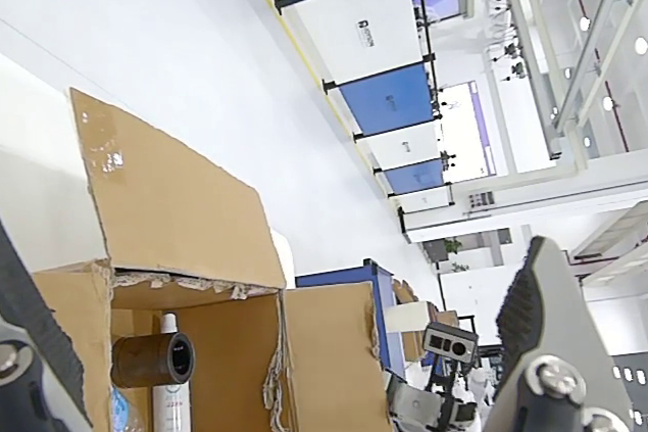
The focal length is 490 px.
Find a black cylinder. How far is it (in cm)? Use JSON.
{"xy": [151, 357], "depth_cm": 46.8}
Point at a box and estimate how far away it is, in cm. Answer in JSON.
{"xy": [287, 391], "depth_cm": 53.3}
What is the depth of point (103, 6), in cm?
175.1
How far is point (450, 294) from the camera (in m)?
7.819
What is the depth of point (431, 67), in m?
4.854
